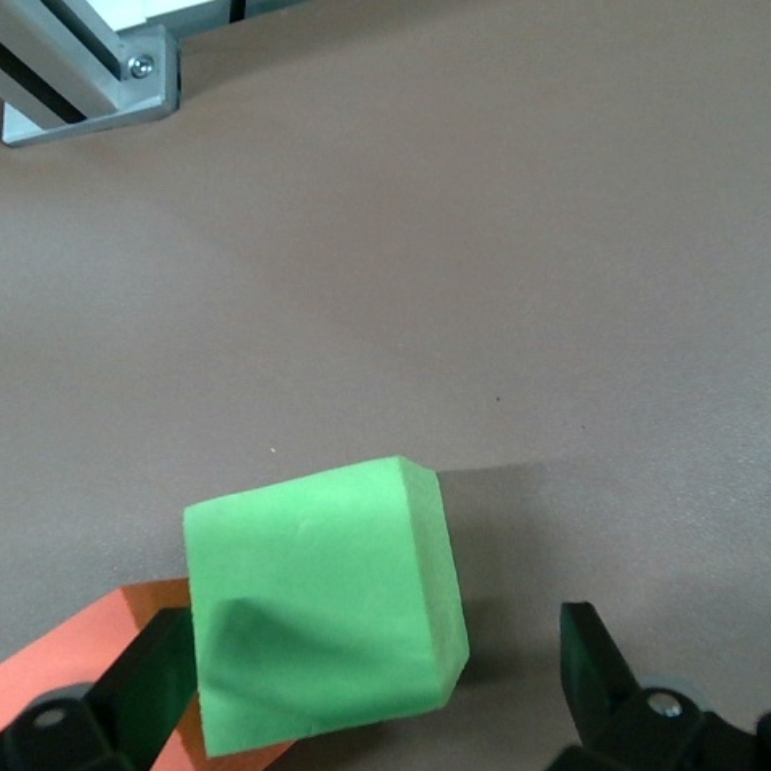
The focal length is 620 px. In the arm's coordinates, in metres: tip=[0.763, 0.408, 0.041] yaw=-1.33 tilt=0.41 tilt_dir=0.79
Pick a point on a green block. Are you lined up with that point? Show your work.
Green block: pixel (323, 603)
Going straight down, the gripper lands at: (379, 614)
Gap right in the picture ≈ -0.008 m
Gap up in the picture ≈ 0.004 m
Picture right, in the arm's axes = (cos(yaw), sin(yaw)) = (cos(-1.33), sin(-1.33)) = (0.238, -0.971)
Picture up, in the arm's axes = (-sin(yaw), cos(yaw)) = (0.971, 0.238)
Move = gap right * picture right + gap up * picture up = -0.008 * (0.238, -0.971) + 0.004 * (0.971, 0.238) = (0.002, 0.009) m
Target = tip + move = (0.763, 0.408) + (0.002, 0.009) = (0.765, 0.417) m
Distance to move = sqrt(0.002^2 + 0.009^2) = 0.009 m
Lined up (within 0.02 m)? 0.009 < 0.02, so yes
